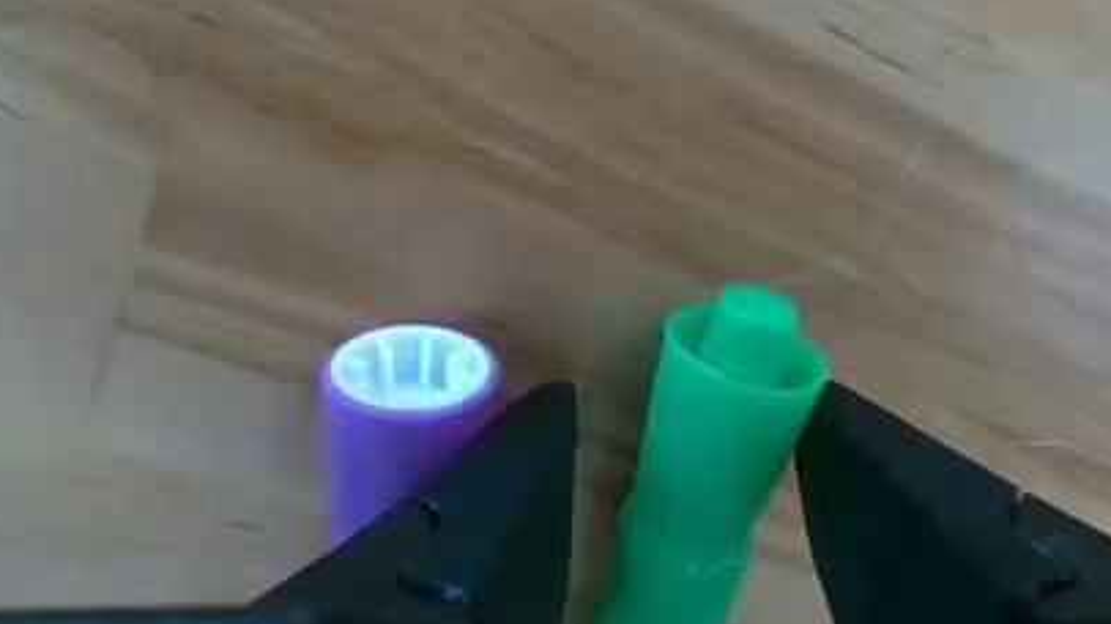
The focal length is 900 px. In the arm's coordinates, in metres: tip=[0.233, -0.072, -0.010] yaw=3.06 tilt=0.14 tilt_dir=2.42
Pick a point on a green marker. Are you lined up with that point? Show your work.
Green marker: at (710, 488)
Where the gripper would land: (695, 418)
Error right in the image ≈ -0.001 m
Error up in the image ≈ -0.002 m
Image right, in the arm's axes = (cos(yaw), sin(yaw)) = (cos(3.06), sin(3.06)) = (-0.997, 0.082)
Image up, in the arm's axes = (-sin(yaw), cos(yaw)) = (-0.082, -0.997)
Move = error right * image right + error up * image up = -0.001 * (-0.997, 0.082) + (-0.002) * (-0.082, -0.997) = (0.001, 0.002) m
Goal = tip + move = (0.233, -0.072) + (0.001, 0.002) = (0.234, -0.070) m
Length of the move = sqrt(0.001^2 + 0.002^2) = 0.002 m
Lined up (within 0.02 m)? 0.002 < 0.02, so yes
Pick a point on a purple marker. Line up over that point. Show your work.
Purple marker: at (400, 406)
Where the gripper would land: (695, 418)
Error right in the image ≈ -0.034 m
Error up in the image ≈ 0.010 m
Image right, in the arm's axes = (cos(yaw), sin(yaw)) = (cos(3.06), sin(3.06)) = (-0.997, 0.082)
Image up, in the arm's axes = (-sin(yaw), cos(yaw)) = (-0.082, -0.997)
Move = error right * image right + error up * image up = -0.034 * (-0.997, 0.082) + 0.010 * (-0.082, -0.997) = (0.033, -0.013) m
Goal = tip + move = (0.233, -0.072) + (0.033, -0.013) = (0.266, -0.085) m
Length of the move = sqrt(0.033^2 + (-0.013)^2) = 0.035 m
Lined up before moving (within 0.02 m)? 0.035 >= 0.02, so no
